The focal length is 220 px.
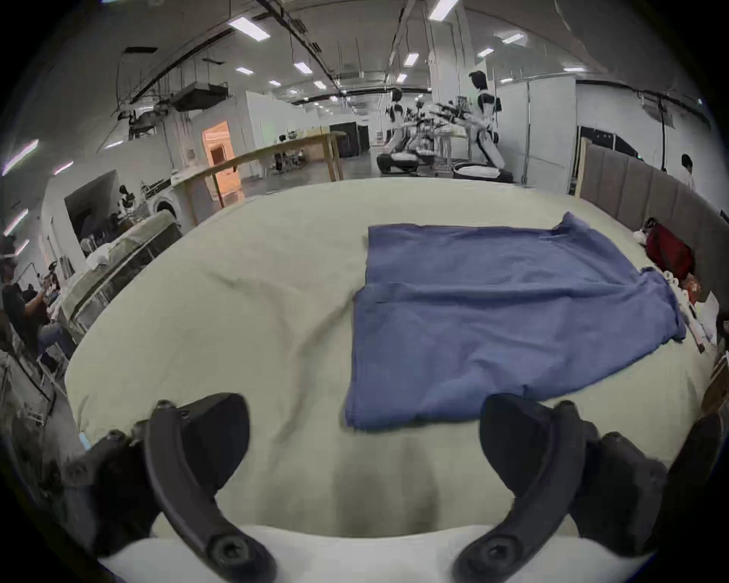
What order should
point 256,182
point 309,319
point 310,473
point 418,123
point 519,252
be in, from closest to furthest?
point 310,473 → point 309,319 → point 519,252 → point 418,123 → point 256,182

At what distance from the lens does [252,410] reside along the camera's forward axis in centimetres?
15.6

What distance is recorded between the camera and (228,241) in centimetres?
49.5

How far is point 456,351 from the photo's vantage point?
0.18 m

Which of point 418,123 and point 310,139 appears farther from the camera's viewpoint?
point 418,123

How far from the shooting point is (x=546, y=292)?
216 millimetres

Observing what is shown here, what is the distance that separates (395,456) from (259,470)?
0.10m

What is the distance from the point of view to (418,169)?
11.725ft

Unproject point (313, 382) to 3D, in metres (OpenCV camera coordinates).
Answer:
(-0.046, 0.080, 0.178)

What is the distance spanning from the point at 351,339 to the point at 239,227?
58.0 centimetres

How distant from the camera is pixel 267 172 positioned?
5.60m

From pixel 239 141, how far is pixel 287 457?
7.71 metres

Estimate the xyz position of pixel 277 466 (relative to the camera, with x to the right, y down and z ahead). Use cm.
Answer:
(-6.6, 13.2, 11.9)

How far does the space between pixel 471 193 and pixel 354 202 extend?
1.321 ft

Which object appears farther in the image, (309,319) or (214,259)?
(214,259)

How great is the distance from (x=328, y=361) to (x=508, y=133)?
4.26m

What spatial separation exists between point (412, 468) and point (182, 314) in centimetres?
38.1

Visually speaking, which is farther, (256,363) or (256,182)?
(256,182)

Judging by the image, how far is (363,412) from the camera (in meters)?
0.15

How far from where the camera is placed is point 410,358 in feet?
0.60

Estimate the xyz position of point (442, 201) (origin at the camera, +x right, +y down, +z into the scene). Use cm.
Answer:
(22.1, -25.9, 55.9)

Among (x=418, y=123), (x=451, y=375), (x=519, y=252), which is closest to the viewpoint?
(x=451, y=375)

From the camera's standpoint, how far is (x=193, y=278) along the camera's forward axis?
0.36 metres
